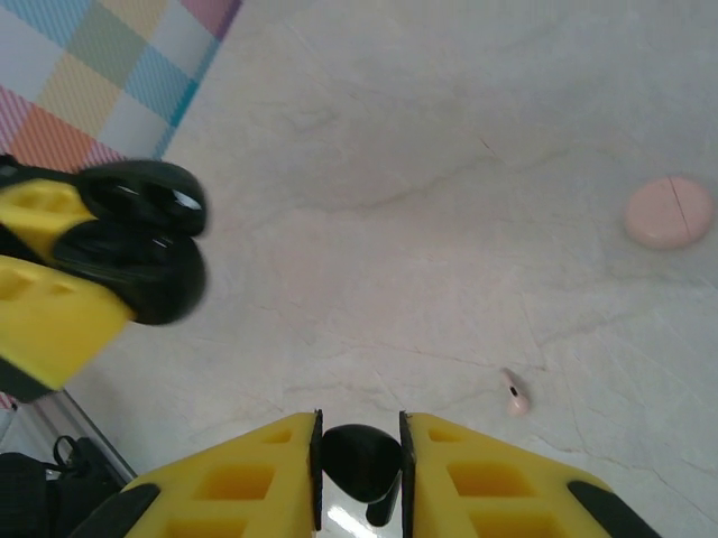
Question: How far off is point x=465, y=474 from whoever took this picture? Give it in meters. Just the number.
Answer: 0.069

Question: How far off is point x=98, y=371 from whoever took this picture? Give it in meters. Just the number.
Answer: 0.593

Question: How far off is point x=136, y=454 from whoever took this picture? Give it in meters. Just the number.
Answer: 0.500

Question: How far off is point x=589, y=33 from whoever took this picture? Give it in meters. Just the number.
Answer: 0.379

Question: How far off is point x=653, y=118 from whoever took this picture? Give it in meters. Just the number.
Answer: 0.328

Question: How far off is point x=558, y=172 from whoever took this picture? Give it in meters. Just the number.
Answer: 0.353

